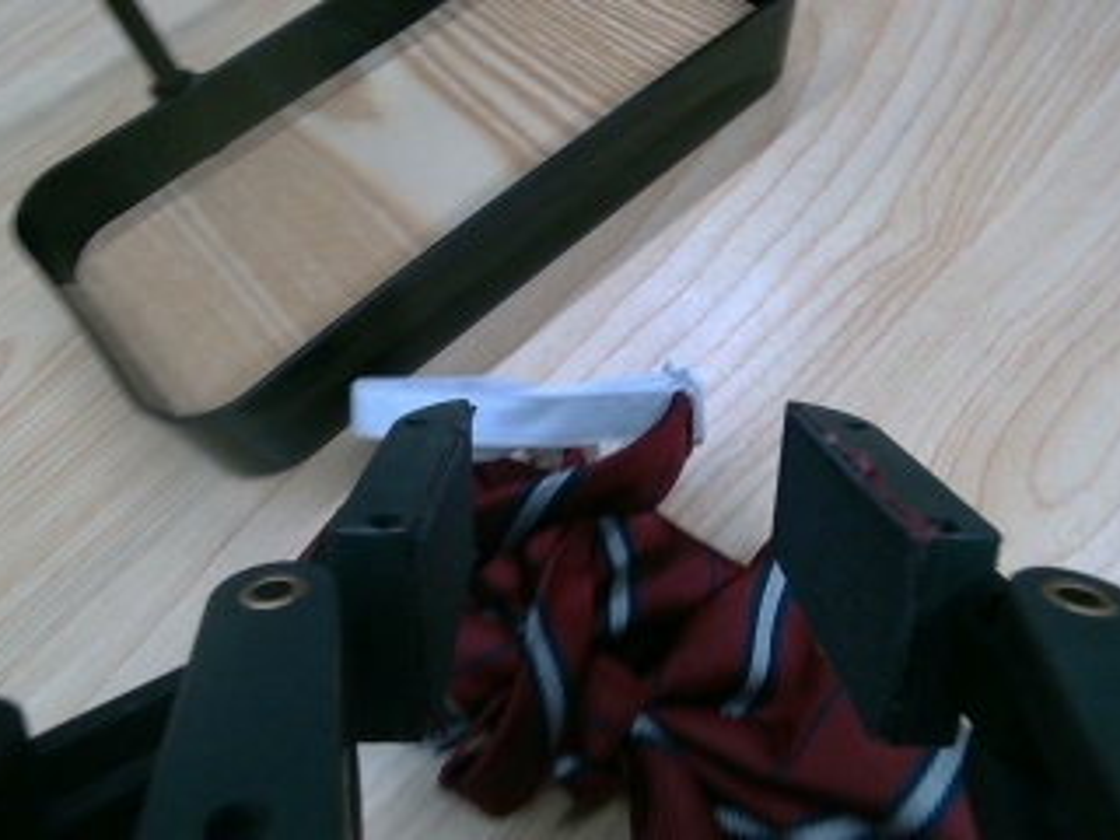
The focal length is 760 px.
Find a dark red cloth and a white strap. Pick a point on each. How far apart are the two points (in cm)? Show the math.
Dark red cloth: at (642, 680), depth: about 13.1 cm
White strap: at (596, 411), depth: about 14.9 cm
Offset in the image plane: about 4.7 cm
Depth offset = 14.9 - 13.1 = 1.8 cm
Straight-line distance = sqrt(offset in the image plane^2 + depth offset^2) = sqrt(4.7^2 + 1.8^2) = 5.0 cm
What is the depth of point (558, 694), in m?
0.120
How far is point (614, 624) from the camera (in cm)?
13.3
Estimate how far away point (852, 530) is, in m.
0.082
